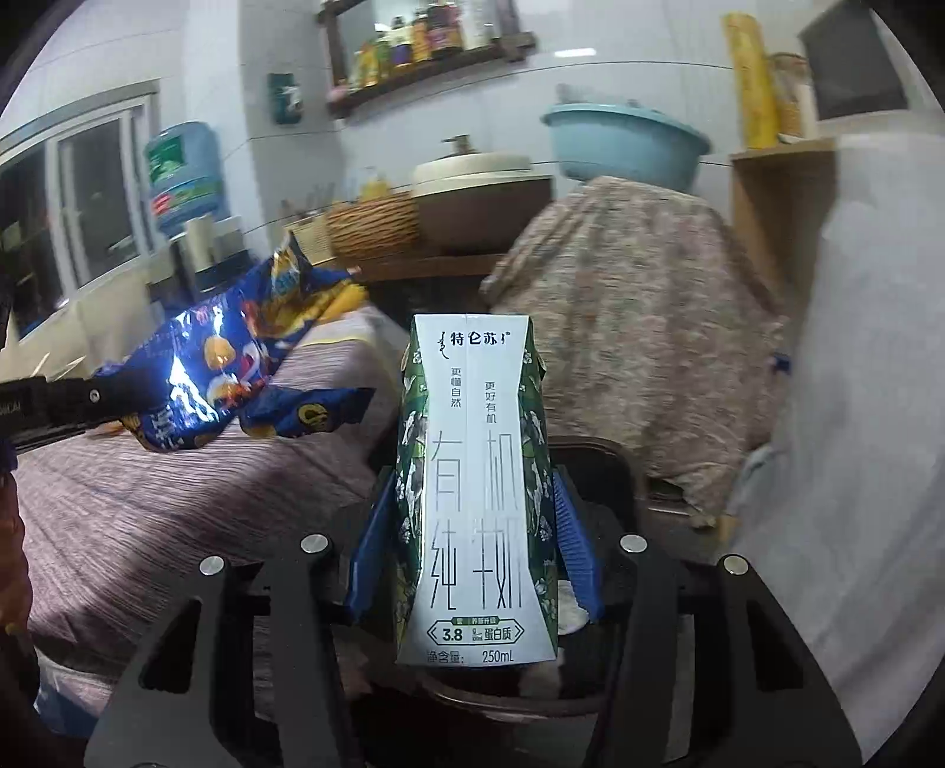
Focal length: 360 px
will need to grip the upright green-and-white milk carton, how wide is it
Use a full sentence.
Measured across, the upright green-and-white milk carton comes to 2 in.

